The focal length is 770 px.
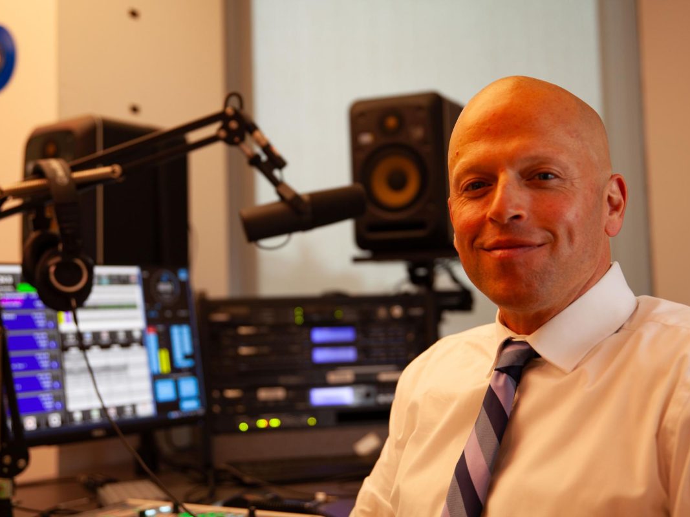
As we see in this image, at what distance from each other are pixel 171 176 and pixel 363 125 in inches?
23.4

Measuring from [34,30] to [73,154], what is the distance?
1.89 feet

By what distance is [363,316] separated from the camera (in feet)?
6.57

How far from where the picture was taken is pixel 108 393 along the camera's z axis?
1.82 m

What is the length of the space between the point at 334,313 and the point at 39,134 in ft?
3.02

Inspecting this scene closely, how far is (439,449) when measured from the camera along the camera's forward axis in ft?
3.66

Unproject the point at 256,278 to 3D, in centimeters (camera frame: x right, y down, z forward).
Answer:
(-34, 8, 299)

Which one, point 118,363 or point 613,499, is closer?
point 613,499

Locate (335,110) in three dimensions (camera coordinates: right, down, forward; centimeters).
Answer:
(-4, -56, 294)

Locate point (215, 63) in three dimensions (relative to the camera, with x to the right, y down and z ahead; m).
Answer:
(-0.47, -0.71, 2.83)

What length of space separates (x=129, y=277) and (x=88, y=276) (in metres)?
0.65

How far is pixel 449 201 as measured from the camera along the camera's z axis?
1.15 m

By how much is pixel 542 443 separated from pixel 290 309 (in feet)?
3.62

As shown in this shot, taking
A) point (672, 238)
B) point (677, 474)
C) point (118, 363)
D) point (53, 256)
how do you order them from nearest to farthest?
point (677, 474), point (53, 256), point (118, 363), point (672, 238)

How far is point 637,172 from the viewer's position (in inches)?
100

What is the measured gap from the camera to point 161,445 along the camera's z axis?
2.36 m

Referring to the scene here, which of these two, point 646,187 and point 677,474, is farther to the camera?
point 646,187

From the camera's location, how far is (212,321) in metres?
2.01

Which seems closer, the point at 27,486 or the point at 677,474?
the point at 677,474

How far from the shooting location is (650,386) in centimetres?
91

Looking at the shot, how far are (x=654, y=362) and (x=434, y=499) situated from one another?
35cm

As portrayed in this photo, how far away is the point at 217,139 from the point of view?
1.37 metres

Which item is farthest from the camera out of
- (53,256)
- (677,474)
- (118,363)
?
(118,363)
